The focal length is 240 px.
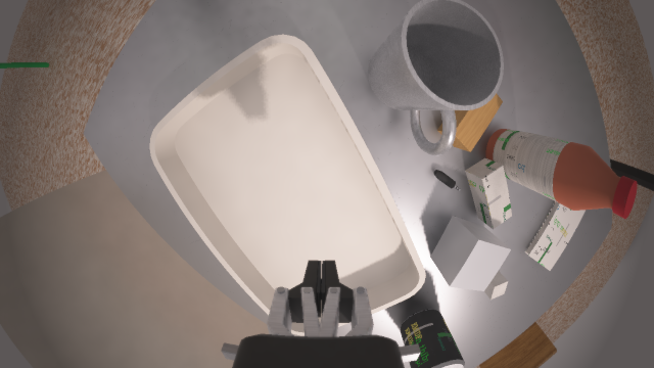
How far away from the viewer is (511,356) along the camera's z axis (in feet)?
4.453

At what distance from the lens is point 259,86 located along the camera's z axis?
0.219 metres

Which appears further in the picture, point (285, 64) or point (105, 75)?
point (105, 75)

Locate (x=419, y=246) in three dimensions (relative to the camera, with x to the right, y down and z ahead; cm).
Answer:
(11.8, 8.0, 27.6)

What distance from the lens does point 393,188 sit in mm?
254

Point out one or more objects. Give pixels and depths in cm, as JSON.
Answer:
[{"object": "can", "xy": [431, 340], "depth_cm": 24.9}, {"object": "block", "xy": [468, 255], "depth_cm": 21.1}, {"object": "plug", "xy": [446, 179], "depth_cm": 24.0}, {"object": "box", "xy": [489, 192], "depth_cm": 21.6}, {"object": "mug", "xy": [442, 63], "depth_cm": 18.7}, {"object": "tray", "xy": [284, 179], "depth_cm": 24.8}]

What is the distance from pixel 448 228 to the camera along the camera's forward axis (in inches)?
10.41

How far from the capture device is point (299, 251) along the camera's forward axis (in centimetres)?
27.4

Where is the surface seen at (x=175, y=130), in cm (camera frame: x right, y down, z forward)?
(-17.2, -6.1, 22.4)

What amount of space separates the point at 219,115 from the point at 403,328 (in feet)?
1.277

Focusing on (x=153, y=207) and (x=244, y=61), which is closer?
(x=244, y=61)

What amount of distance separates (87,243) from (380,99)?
50.9cm

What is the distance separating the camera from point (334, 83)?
0.728 ft

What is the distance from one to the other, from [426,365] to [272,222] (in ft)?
0.894

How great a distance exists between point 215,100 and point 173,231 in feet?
0.615

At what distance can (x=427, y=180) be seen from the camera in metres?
0.251

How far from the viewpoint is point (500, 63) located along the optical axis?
0.362 ft
